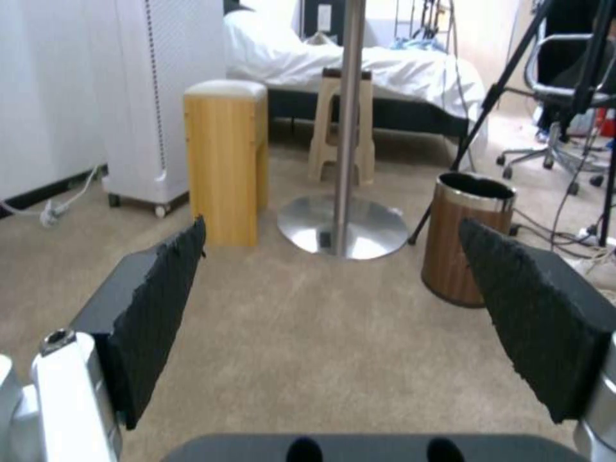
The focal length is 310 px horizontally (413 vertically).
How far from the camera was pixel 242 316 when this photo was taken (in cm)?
85.9

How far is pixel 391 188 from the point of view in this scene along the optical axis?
70.74 inches

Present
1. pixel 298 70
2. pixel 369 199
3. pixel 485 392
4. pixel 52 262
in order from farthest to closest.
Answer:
pixel 298 70
pixel 369 199
pixel 52 262
pixel 485 392

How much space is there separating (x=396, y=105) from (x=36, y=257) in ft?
6.72

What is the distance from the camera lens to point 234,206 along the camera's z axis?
111.8 centimetres

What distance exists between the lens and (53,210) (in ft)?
4.16

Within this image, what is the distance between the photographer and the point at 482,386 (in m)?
0.71

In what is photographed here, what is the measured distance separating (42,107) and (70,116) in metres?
0.13

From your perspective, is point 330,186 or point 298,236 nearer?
point 298,236

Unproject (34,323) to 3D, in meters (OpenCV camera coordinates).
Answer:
(-0.711, 0.184, 0.803)

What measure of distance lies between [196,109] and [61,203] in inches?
34.21

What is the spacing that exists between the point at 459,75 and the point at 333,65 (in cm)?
80.0

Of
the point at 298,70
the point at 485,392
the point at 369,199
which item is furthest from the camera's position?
the point at 298,70

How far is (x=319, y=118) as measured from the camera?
1.76 m

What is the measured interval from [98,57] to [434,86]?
5.896 feet

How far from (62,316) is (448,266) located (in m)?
1.09

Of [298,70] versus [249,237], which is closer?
[249,237]

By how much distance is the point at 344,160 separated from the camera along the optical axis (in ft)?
4.13

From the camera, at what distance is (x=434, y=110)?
2127mm

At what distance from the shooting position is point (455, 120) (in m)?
2.10

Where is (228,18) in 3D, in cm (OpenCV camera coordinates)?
(-58.3, -115.5, 226.8)

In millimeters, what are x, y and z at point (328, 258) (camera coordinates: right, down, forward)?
(73, 79, 1132)
